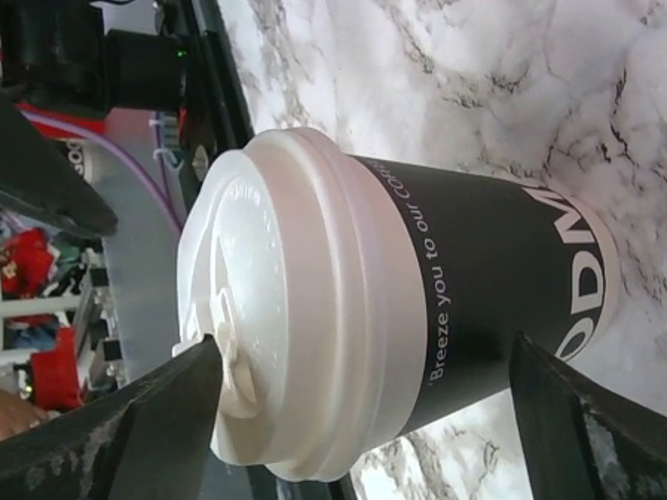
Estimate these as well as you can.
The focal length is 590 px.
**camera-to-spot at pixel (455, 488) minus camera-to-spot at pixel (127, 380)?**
-57.8 cm

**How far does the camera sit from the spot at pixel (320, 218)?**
12.0 cm

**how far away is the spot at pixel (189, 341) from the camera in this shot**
16.7 cm

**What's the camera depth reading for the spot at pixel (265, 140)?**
14.2 cm

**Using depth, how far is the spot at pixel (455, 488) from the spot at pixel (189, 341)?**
15.8 cm

